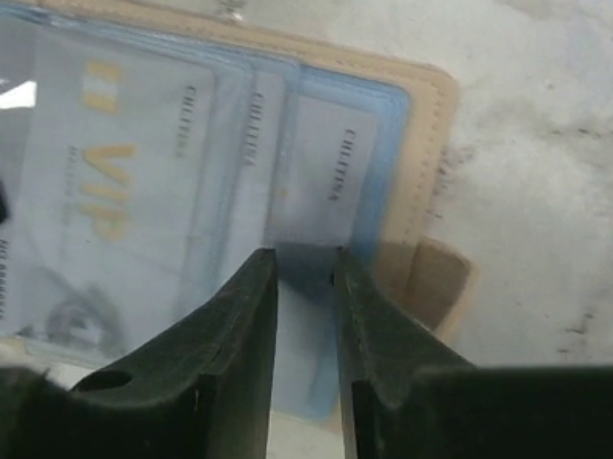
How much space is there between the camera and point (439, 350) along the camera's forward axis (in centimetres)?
8.6

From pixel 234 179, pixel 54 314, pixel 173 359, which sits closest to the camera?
pixel 173 359

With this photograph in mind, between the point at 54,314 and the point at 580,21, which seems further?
the point at 54,314

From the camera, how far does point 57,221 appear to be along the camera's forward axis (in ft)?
0.528

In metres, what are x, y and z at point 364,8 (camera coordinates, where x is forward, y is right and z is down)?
(0.136, 0.013, -0.050)

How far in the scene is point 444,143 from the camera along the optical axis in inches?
5.69

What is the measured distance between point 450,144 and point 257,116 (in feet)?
0.151

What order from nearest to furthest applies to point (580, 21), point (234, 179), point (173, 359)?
point (173, 359)
point (580, 21)
point (234, 179)

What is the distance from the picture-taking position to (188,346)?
89mm

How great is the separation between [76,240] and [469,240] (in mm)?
101

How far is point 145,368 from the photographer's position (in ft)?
0.265

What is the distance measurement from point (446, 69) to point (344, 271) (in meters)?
0.052

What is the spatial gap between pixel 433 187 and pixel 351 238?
24mm

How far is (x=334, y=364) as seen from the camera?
6.67 inches

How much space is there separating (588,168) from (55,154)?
0.424 feet

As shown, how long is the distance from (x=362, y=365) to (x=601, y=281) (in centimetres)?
9.6

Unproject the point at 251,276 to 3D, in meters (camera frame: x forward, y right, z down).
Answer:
(0.124, -0.011, 0.009)

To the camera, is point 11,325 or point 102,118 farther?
point 11,325

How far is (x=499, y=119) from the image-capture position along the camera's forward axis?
0.140 m

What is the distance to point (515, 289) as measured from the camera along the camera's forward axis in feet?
0.511

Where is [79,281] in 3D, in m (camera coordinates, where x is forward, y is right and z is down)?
(0.167, -0.060, 0.013)

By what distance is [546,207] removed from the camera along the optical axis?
146mm
